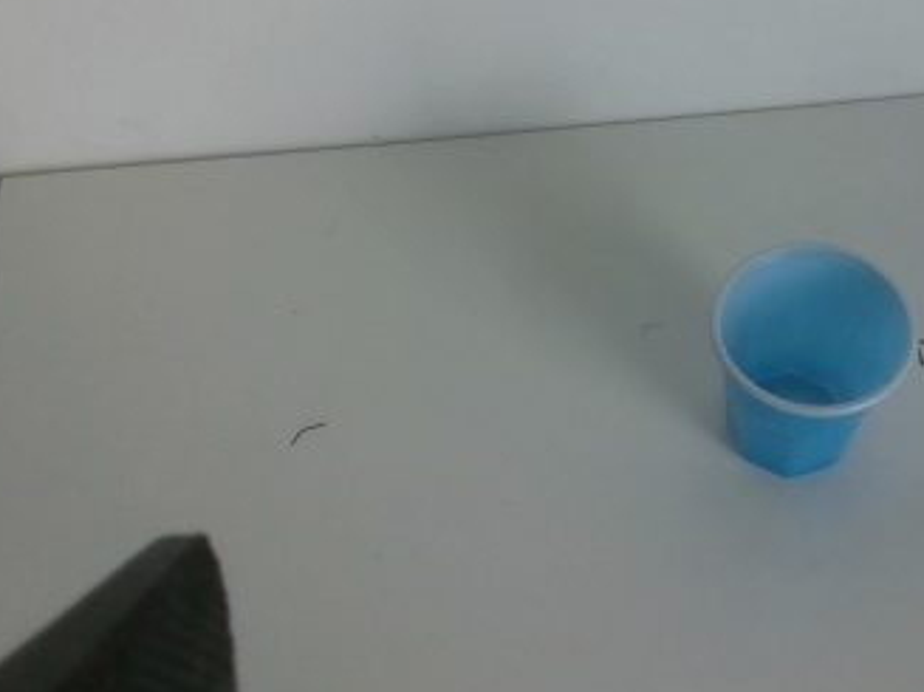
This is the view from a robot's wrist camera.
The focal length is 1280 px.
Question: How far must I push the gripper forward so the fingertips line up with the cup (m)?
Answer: The cup: 0.352m.

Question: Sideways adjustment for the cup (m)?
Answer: Should be 0.082m right.

